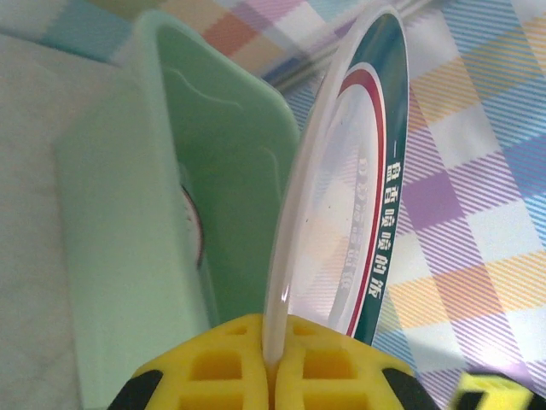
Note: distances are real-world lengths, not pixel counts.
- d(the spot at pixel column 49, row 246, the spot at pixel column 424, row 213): 58.8 cm
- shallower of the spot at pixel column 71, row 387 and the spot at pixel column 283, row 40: The spot at pixel column 71, row 387
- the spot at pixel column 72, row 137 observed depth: 33.4 cm
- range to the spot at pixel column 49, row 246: 32.7 cm
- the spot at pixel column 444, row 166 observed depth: 60.0 cm
